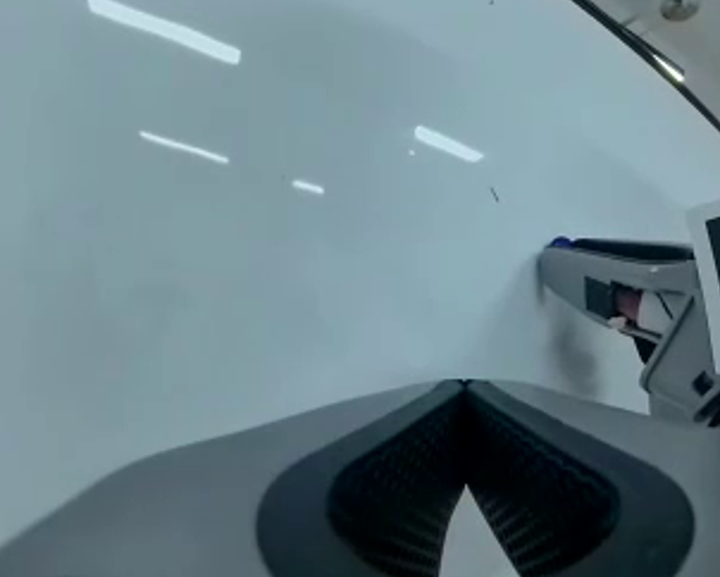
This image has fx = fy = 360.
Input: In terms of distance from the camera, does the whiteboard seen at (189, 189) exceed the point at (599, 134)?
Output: No.
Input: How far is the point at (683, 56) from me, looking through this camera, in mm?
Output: The point at (683, 56) sits about 1714 millimeters away.
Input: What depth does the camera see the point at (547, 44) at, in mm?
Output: The camera is 230 millimeters from the point at (547, 44).
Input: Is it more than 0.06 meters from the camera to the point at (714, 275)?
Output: Yes.
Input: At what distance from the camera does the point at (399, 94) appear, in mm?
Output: It's 195 millimeters away.
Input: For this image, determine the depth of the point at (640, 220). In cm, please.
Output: Maybe 26.0 centimeters.
